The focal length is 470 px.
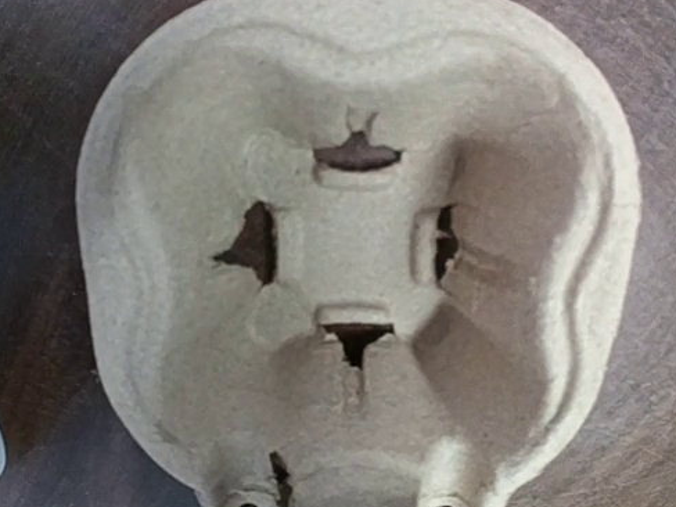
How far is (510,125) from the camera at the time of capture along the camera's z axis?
9.1 cm

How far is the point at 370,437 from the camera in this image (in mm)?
94

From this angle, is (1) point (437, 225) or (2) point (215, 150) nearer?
(2) point (215, 150)

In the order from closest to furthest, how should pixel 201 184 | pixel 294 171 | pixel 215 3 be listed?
pixel 215 3 < pixel 201 184 < pixel 294 171

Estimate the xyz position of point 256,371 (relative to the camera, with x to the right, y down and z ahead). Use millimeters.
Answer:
(-21, 31, 117)

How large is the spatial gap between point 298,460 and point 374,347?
0.130ft

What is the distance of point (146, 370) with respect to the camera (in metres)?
0.087

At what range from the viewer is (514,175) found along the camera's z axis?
95 mm

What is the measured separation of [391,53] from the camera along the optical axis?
0.233ft

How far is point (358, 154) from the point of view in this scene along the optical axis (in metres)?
0.116

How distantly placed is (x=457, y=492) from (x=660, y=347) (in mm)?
89

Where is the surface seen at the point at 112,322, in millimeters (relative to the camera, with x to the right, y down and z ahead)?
(-43, 13, 82)

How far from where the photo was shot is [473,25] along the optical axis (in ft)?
0.225

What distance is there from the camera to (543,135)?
0.083m

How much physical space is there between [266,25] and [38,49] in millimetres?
91

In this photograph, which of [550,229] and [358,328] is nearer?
[550,229]

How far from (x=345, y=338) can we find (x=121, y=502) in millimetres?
111

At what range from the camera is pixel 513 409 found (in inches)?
3.68

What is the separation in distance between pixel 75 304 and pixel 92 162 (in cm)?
7.1

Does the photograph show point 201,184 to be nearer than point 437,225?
Yes

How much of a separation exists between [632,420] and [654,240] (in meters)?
0.064

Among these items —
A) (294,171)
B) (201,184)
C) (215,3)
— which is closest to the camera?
(215,3)

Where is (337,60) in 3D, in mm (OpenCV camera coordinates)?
(0, -32, 72)
